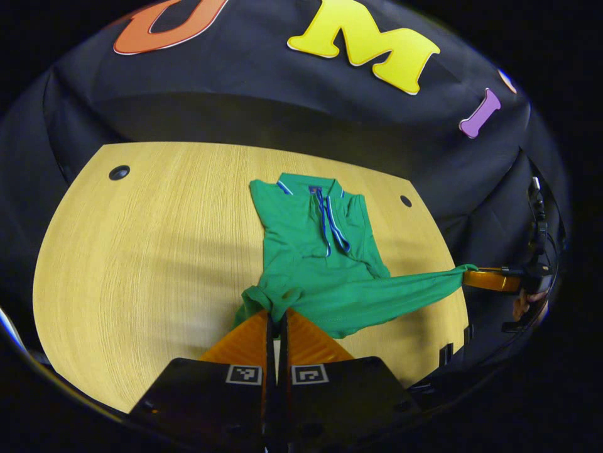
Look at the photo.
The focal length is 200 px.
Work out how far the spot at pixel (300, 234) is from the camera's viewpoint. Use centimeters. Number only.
37.0
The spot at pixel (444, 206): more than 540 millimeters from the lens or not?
Yep.
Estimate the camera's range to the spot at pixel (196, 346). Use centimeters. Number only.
21.1
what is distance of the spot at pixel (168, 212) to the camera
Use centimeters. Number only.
32.6
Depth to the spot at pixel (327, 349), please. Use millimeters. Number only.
88
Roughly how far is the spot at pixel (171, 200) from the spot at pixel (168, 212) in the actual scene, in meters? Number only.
0.035
